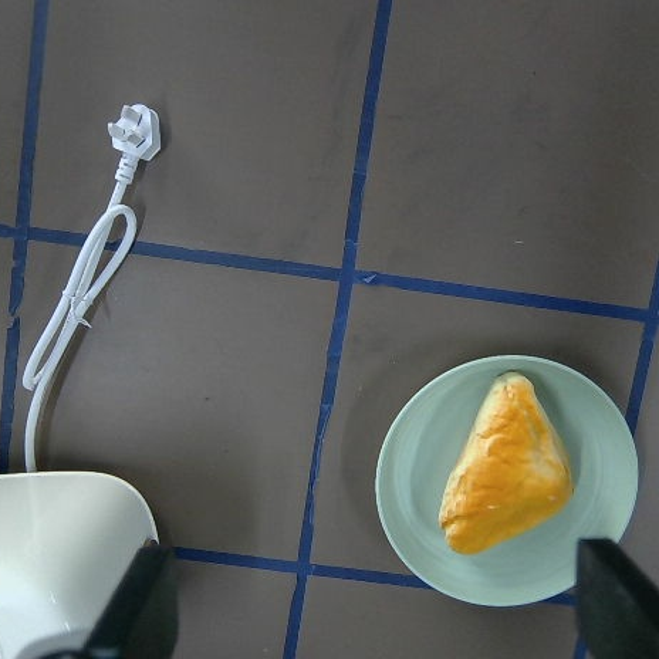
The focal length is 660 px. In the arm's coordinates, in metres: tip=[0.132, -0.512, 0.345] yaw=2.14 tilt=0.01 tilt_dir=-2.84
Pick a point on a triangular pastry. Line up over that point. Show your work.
Triangular pastry: pixel (510, 480)
Where the gripper would land: (338, 355)
Gap right in the image ~ 0.120 m
Gap up in the image ~ -0.085 m
Image right, in the arm's axes = (cos(yaw), sin(yaw)) = (cos(2.14), sin(2.14)) = (-0.539, 0.842)
Image up, in the arm's axes = (-sin(yaw), cos(yaw)) = (-0.842, -0.539)
Move = gap right * image right + gap up * image up = 0.120 * (-0.539, 0.842) + (-0.085) * (-0.842, -0.539) = (0.007, 0.147) m
Goal = tip + move = (0.132, -0.512) + (0.007, 0.147) = (0.139, -0.365) m
Distance to move = sqrt(0.007**2 + 0.147**2) = 0.147 m
Lined up already (within 0.02 m)? 0.147 >= 0.02, so no
